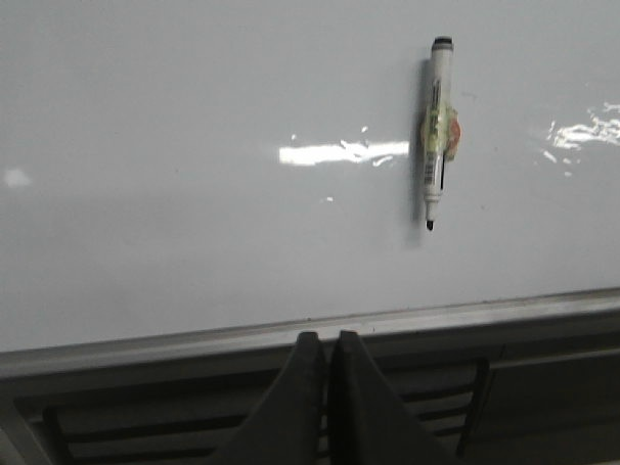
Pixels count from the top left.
- How far must you still advance to be level with the marker? In inches, please. A rough figure will do. Answer in JSON.
- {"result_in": 10}
- Before grasping the marker, what lateral and vertical alignment move is needed? In inches, please. A rough figure will do. Answer in JSON. Use signs: + is left and up.
- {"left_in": -3, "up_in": 1}
